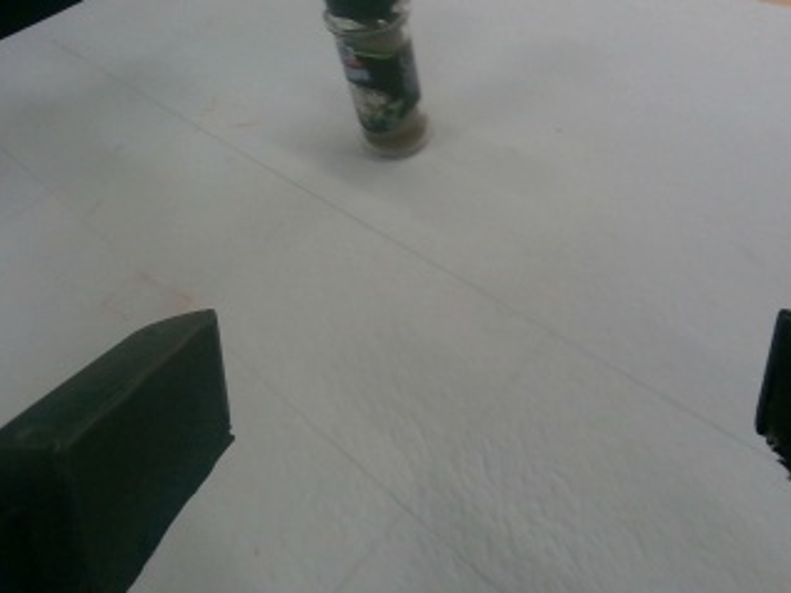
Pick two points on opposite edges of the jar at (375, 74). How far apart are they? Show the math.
Physical span: about 3.5 cm
Edges: (347, 78), (416, 70)
Span in the image = sqrt((416 - 347)^2 + (78 - 70)^2) = 69 px
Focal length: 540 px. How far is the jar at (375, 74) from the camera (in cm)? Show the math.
Depth = focal length * physical span / span in the image = 540 * 3.5 / 69 = 27.4 cm
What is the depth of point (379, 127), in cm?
29.2
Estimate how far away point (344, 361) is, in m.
0.23
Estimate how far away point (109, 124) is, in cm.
36.7
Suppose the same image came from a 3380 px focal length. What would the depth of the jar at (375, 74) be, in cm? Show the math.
Depth = focal length * physical span / span in the image = 3380 * 3.5 / 69 = 171.4 cm
